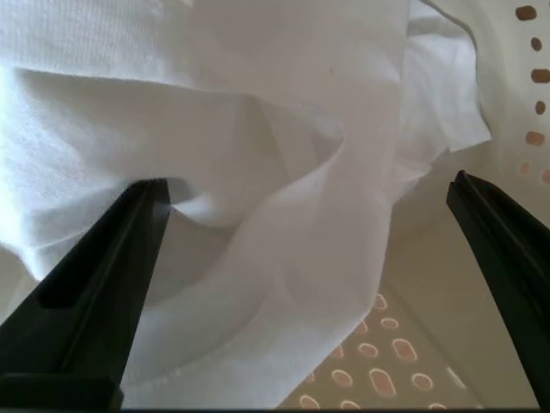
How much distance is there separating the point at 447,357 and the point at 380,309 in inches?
2.83

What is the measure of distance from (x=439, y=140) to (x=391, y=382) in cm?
26.7

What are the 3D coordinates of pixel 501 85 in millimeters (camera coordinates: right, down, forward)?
(234, -125, 392)

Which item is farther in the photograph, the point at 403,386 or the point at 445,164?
the point at 445,164

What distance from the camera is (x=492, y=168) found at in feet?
1.364

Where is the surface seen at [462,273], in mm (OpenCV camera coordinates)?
(179, 64, 366)

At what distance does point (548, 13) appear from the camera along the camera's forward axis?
0.313 meters

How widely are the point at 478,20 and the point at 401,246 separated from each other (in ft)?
0.782

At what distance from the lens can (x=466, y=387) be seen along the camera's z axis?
0.944 ft

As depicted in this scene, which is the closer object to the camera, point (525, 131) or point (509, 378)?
point (509, 378)

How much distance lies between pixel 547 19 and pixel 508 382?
0.970 ft

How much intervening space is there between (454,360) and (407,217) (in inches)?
6.79

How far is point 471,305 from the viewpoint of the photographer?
1.112 feet

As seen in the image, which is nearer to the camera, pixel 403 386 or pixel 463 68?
pixel 403 386

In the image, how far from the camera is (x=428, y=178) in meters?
0.442

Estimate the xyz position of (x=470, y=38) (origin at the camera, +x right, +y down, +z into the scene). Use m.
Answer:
(0.198, -0.170, 0.386)

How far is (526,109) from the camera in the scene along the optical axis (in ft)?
1.251

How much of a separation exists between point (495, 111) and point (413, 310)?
0.231m

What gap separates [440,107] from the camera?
415mm

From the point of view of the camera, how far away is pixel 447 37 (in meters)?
0.388

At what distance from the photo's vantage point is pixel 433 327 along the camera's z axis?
1.099 feet
